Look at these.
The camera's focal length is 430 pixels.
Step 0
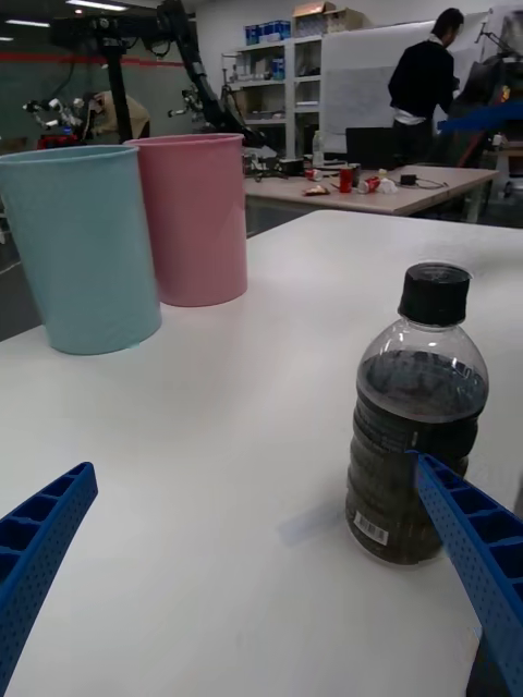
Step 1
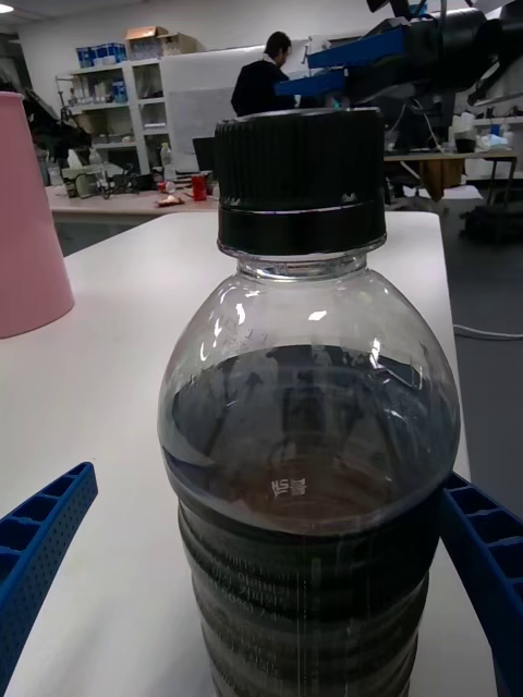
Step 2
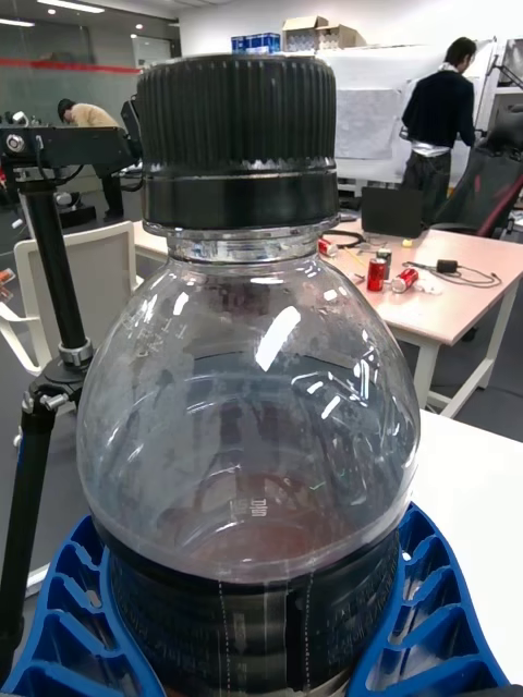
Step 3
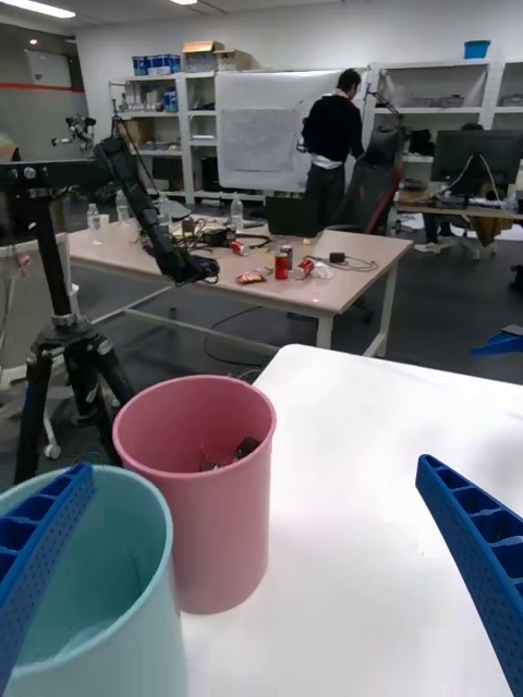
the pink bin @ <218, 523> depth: 0.407 m
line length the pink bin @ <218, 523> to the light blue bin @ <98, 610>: 0.168 m
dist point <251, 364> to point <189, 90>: 5.896 m
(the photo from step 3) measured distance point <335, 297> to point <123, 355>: 1.638 m
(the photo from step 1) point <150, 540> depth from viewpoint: 0.214 m
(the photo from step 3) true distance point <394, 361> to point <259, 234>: 1.121 m
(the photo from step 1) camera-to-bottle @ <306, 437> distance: 0.079 m
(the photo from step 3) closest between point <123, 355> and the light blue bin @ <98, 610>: the light blue bin @ <98, 610>
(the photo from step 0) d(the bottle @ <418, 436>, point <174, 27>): 1.068 m
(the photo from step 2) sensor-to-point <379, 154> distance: 5.388 m
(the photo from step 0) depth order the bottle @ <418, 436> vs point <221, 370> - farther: point <221, 370>
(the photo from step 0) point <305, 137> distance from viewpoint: 7.283 m
